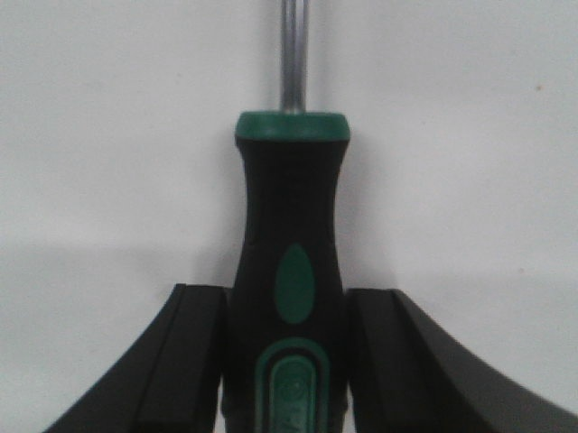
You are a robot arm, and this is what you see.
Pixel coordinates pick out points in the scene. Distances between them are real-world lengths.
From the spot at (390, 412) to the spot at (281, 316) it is 3 centimeters.
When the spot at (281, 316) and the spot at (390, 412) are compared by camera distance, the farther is the spot at (281, 316).
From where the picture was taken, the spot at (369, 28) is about 11 centimeters away.
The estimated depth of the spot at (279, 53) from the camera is 11 centimeters.
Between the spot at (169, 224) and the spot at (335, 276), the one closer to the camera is the spot at (335, 276).
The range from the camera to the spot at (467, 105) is 12 centimeters.
